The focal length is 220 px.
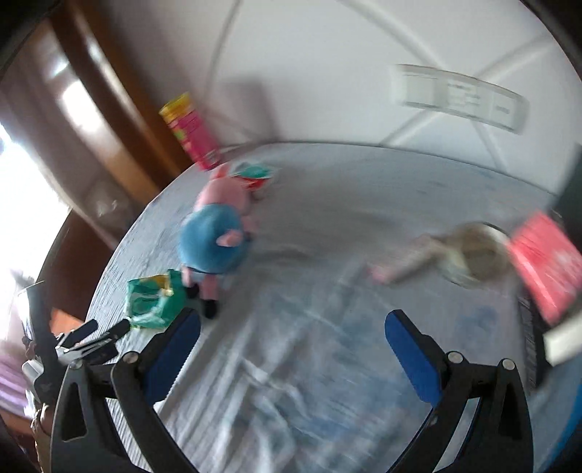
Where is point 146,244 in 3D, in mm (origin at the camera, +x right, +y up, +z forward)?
(-322, 2, 427)

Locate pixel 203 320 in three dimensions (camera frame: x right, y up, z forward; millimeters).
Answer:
(-124, -106, 287)

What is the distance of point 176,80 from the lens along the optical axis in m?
0.411

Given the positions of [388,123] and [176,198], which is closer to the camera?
[388,123]

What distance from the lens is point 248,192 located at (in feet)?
1.274

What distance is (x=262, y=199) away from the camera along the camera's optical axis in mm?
390

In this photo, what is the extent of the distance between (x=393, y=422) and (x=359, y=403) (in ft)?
0.154

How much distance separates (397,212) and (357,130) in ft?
0.705

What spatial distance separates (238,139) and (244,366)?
0.538 metres

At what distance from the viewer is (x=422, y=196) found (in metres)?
0.304

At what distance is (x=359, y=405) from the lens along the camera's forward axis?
0.603 ft

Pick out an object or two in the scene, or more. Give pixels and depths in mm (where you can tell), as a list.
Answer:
- red box (545, 262)
- pig (216, 239): 258 mm
- tube (190, 131): 420 mm
- packet (154, 298)
- white socket strip (458, 95)

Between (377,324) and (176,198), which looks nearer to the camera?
(377,324)

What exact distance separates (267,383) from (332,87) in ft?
1.588

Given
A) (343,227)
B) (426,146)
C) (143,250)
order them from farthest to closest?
(143,250)
(426,146)
(343,227)

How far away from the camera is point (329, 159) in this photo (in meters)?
0.405

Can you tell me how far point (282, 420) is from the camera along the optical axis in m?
0.193

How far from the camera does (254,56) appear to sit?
325mm
